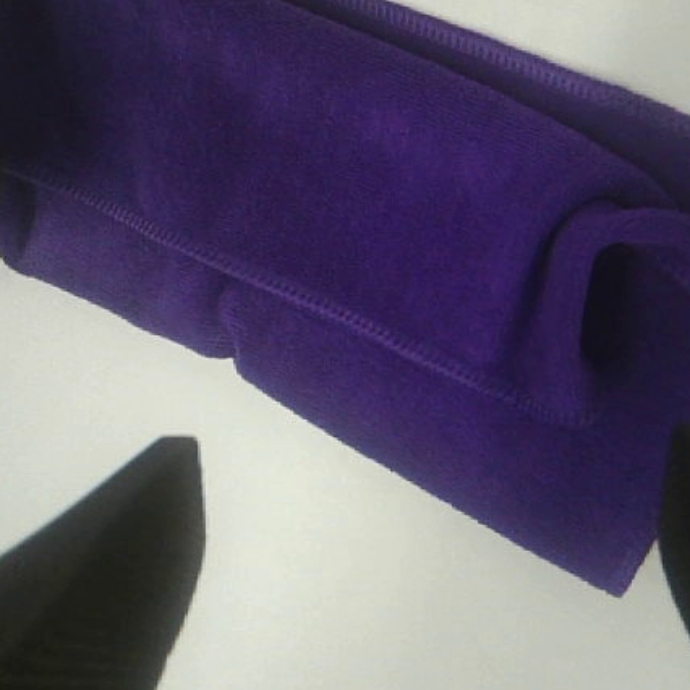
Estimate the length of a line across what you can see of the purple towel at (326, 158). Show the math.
Real size ≈ 12.7 cm
Edges: (243, 374), (387, 4)
Size in the image = √((387 - 243)² + (374 - 4)²) = 397 px
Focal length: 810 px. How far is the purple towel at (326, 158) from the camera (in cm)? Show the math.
Distance = focal length · real size / size in the image = 810 · 12.7 / 397 = 25.9 cm
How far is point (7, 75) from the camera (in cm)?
27.6
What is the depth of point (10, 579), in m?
0.080
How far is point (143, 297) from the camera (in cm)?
27.0
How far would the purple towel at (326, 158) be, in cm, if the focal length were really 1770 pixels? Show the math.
Distance = focal length · real size / size in the image = 1770 · 12.7 / 397 = 56.6 cm
